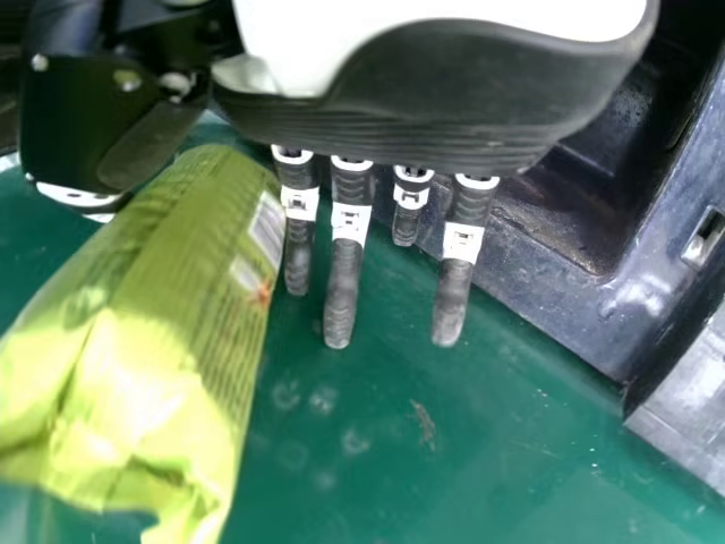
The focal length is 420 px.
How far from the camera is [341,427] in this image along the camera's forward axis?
0.132m

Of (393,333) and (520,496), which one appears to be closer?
(520,496)

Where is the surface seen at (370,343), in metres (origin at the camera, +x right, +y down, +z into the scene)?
(-0.009, 0.032, 0.170)

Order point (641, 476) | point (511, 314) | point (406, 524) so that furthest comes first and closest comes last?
point (511, 314) > point (641, 476) > point (406, 524)

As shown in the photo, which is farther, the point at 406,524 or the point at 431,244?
the point at 431,244

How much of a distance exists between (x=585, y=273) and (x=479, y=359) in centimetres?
6.6

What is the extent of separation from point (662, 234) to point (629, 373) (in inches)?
2.76

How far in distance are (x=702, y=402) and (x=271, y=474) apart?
16.2cm

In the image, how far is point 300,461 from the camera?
4.60 inches

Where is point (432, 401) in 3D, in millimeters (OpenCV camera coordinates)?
(14, 51, 155)

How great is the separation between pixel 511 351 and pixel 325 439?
0.104 m

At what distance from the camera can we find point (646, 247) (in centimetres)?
17.2

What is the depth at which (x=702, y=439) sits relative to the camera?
13.9 cm

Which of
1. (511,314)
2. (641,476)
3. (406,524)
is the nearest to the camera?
(406,524)

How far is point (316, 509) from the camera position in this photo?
4.16 inches

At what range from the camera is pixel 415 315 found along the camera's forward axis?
0.640 feet

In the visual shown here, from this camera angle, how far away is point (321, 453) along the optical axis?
0.121 metres

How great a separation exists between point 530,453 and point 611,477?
0.041 metres

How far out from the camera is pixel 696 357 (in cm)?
13.7

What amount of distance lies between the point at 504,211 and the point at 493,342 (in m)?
0.072

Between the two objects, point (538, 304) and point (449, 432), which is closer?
point (449, 432)

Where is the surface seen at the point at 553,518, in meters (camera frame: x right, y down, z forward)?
(0.055, 0.088, 0.126)

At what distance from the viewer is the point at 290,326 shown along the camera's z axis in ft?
0.533
